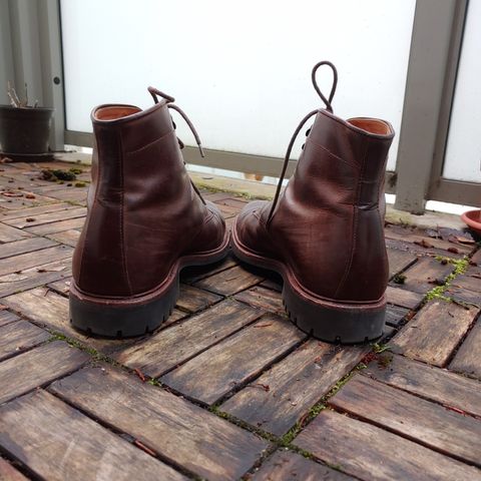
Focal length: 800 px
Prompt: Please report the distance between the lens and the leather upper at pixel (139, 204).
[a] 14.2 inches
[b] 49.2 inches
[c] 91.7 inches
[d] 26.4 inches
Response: d

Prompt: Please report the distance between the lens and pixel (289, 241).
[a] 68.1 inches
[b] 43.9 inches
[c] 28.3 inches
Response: c

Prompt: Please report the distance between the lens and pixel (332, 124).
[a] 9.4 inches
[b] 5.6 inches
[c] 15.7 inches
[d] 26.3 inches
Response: d

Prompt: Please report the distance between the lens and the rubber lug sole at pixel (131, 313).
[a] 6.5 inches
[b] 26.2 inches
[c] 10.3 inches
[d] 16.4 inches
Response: b

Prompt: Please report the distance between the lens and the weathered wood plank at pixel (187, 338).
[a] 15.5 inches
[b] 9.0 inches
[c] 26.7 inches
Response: c

